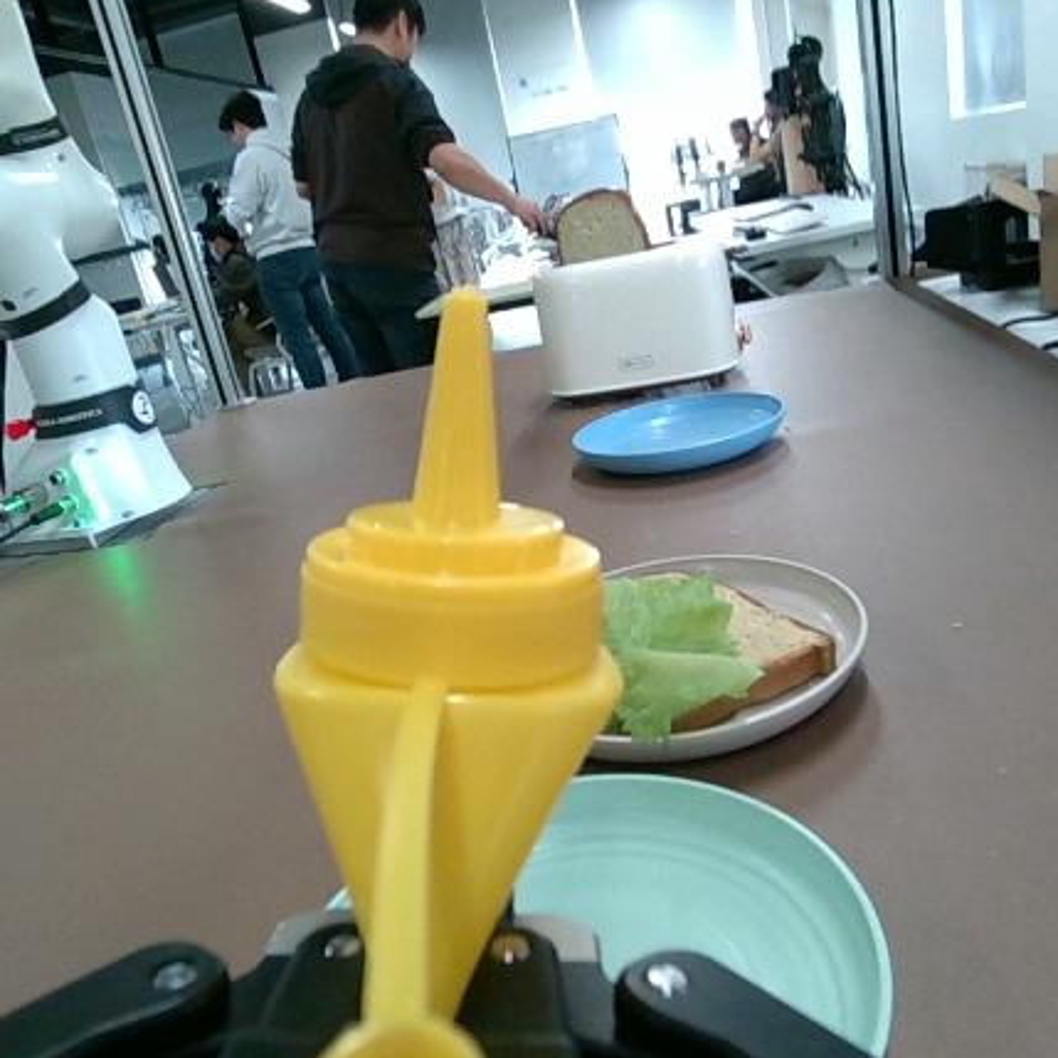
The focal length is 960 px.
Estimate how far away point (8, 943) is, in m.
0.415
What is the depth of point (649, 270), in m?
1.085
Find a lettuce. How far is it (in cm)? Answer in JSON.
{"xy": [691, 669], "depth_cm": 40.0}
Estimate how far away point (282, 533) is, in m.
0.917
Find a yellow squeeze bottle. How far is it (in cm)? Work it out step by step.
Position in the image: (450, 681)
Edge pixels: (278, 676), (584, 754)
Apparent size = √((584 - 278)² + (754 - 676)²) = 316 px
Real size ≈ 3.9 cm
Distance = focal length · real size / apparent size = 960 · 3.9 / 316 = 11.8 cm
